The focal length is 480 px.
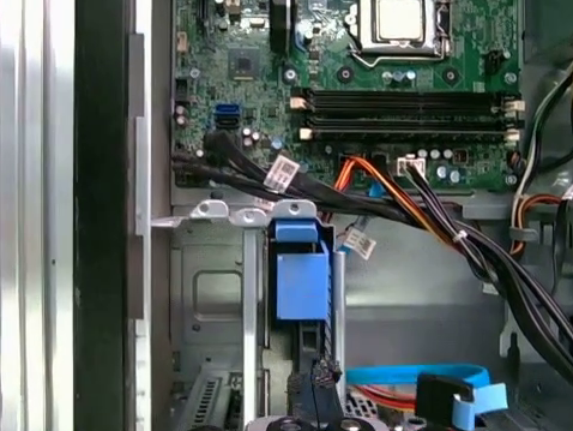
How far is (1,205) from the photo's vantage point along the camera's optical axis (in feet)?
1.124

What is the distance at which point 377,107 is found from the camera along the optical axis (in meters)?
0.325

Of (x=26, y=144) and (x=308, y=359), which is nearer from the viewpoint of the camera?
(x=308, y=359)

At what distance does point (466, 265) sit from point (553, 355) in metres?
0.128

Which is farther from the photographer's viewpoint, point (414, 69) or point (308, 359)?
point (414, 69)

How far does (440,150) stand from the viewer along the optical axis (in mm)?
330

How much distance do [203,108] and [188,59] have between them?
0.117ft

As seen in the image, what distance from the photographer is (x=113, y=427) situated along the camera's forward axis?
0.173m

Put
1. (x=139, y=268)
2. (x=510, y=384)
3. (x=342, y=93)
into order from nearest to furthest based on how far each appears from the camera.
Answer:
(x=139, y=268), (x=342, y=93), (x=510, y=384)

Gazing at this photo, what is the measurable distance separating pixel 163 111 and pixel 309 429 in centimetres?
23.8

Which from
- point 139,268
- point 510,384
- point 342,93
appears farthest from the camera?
point 510,384

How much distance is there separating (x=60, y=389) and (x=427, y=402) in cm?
29.7

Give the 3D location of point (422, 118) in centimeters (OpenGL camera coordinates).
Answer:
(9.5, 6.8, -33.0)

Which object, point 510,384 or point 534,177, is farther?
point 510,384

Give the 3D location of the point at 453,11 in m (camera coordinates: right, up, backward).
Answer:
(0.119, 0.145, -0.333)

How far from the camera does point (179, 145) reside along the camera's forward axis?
0.318 meters

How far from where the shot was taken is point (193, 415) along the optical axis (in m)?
0.270

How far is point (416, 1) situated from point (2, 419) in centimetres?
42.4

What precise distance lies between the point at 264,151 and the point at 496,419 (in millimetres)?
231

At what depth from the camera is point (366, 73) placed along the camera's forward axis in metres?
0.331

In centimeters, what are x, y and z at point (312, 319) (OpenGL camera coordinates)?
(1.1, -4.3, -19.6)

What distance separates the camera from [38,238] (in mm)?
344

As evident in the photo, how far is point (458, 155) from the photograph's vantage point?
1.073 ft
